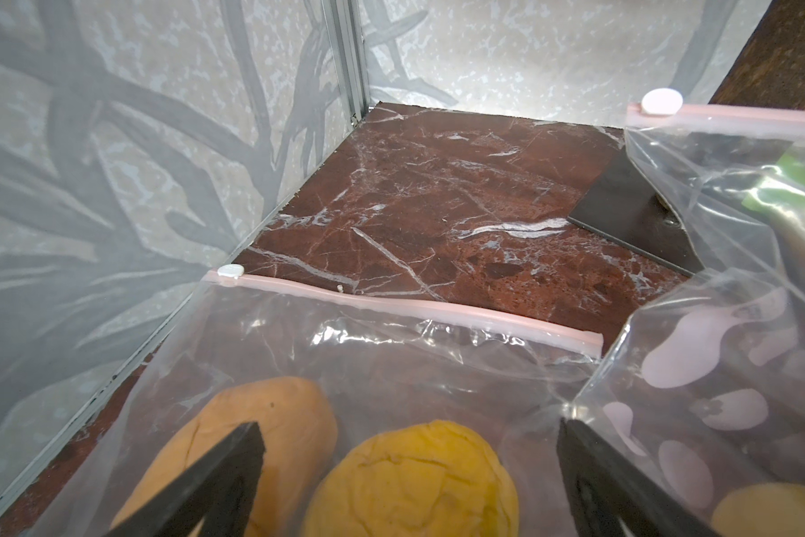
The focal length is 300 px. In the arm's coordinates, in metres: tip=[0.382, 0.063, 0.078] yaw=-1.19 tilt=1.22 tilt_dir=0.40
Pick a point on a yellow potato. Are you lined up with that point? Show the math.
Yellow potato: at (414, 479)
Where the gripper would land if it went straight down: (413, 455)
Error right in the image ~ 0.001 m
Error up in the image ~ -0.007 m
Image right, in the arm's axes = (cos(yaw), sin(yaw)) = (cos(-1.19), sin(-1.19)) = (0.372, -0.928)
Image up, in the arm's axes = (-sin(yaw), cos(yaw)) = (0.928, 0.372)
Move = error right * image right + error up * image up = 0.001 * (0.372, -0.928) + (-0.007) * (0.928, 0.372) = (-0.006, -0.004) m
Target = tip + move = (0.382, 0.063) + (-0.006, -0.004) = (0.376, 0.059) m
Length of the move = sqrt((-0.006)**2 + (-0.004)**2) = 0.007 m
Lined up (within 0.02 m)? 0.007 < 0.02, so yes
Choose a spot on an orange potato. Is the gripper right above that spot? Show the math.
Orange potato: at (270, 419)
Where the gripper would land if it went straight down: (413, 455)
Error right in the image ~ -0.056 m
Error up in the image ~ 0.012 m
Image right, in the arm's axes = (cos(yaw), sin(yaw)) = (cos(-1.19), sin(-1.19)) = (0.372, -0.928)
Image up, in the arm's axes = (-sin(yaw), cos(yaw)) = (0.928, 0.372)
Move = error right * image right + error up * image up = -0.056 * (0.372, -0.928) + 0.012 * (0.928, 0.372) = (-0.010, 0.056) m
Target = tip + move = (0.382, 0.063) + (-0.010, 0.056) = (0.372, 0.119) m
Length of the move = sqrt((-0.010)**2 + 0.056**2) = 0.057 m
Lined up (within 0.02 m)? 0.057 >= 0.02, so no
